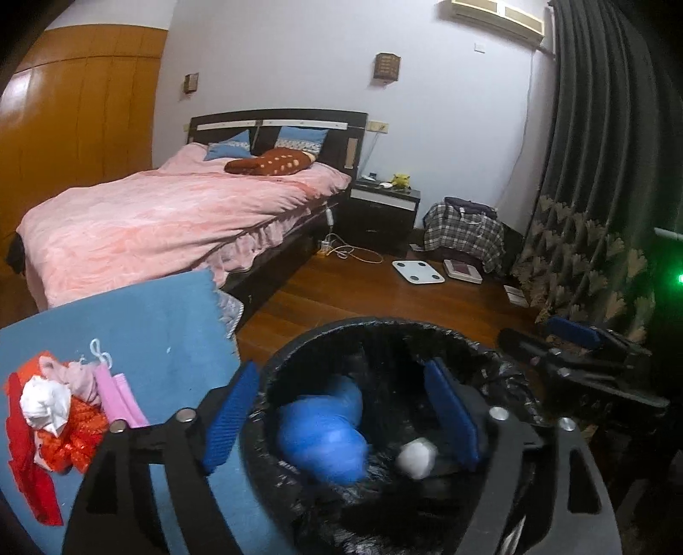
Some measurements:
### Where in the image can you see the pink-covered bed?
(171, 214)

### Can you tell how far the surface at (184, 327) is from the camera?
0.327 metres or so.

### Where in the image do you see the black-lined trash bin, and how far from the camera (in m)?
(384, 329), 0.375 metres

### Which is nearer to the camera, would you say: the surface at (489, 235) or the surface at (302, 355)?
The closer one is the surface at (302, 355).

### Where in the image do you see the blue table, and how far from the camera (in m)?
(150, 325), 0.315 metres

